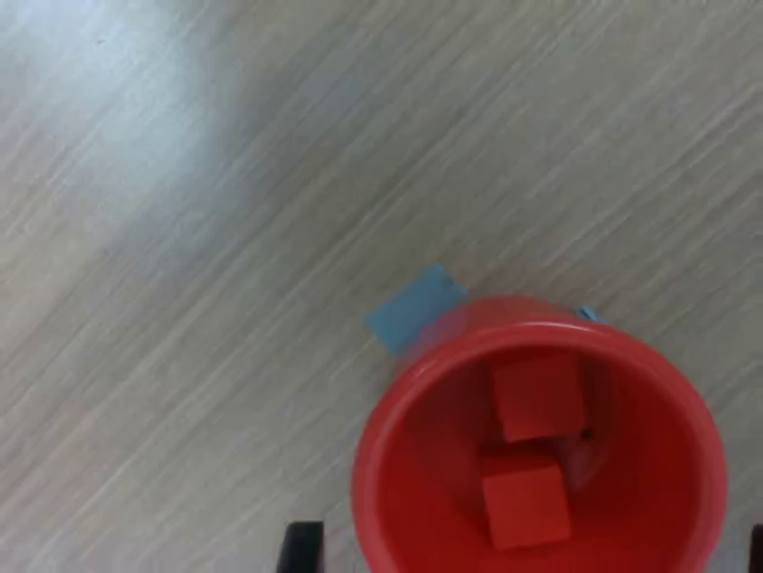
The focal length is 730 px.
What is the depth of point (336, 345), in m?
0.259
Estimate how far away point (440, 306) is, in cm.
25.4
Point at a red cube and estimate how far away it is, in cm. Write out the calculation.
Pixel: (522, 484)
Edge pixels: (518, 452), (532, 544)
Span in pixels = √((532 − 518)² + (544 − 452)²) = 93 px
Actual span ≈ 2.9 cm
Depth = focal length × actual span / span in pixels = 730 × 2.9 / 93 = 22.8 cm
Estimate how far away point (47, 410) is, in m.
0.268
